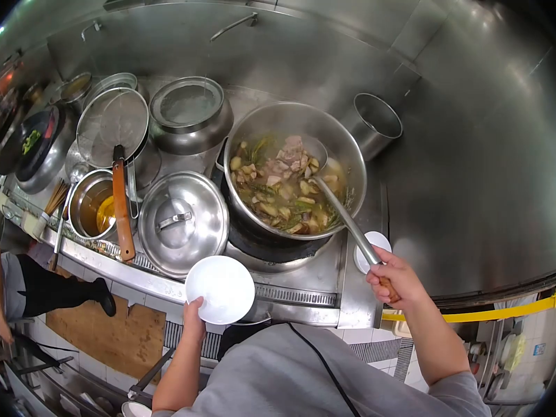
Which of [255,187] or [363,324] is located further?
[363,324]

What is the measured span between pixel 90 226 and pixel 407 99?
1432 millimetres

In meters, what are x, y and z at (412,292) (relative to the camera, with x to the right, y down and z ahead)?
(0.245, 0.153, 0.312)

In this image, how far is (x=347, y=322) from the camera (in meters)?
0.717

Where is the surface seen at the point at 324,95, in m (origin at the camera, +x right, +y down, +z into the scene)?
(0.256, -0.614, 1.028)

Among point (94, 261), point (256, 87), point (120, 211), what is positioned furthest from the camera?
point (256, 87)

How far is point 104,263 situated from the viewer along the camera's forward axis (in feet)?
1.885

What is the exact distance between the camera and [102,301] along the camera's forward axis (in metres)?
1.096

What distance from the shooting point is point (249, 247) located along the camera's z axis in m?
0.670

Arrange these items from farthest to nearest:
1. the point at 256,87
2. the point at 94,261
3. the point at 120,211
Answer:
the point at 256,87
the point at 94,261
the point at 120,211

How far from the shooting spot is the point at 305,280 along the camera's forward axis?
2.629 feet

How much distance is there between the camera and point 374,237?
768 millimetres

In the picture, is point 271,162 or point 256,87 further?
point 256,87

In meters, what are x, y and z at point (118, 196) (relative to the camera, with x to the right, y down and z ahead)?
(-0.450, -0.034, 0.480)

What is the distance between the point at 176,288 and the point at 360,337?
1.588 m

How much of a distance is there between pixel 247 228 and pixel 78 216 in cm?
63.8

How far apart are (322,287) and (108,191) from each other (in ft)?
2.951

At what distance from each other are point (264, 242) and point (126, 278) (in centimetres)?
52.9

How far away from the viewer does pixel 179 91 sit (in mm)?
766

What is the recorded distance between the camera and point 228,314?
0.494 metres

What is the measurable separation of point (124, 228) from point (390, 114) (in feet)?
3.673

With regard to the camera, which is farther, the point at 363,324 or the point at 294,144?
the point at 363,324

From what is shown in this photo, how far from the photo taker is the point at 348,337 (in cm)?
146.9
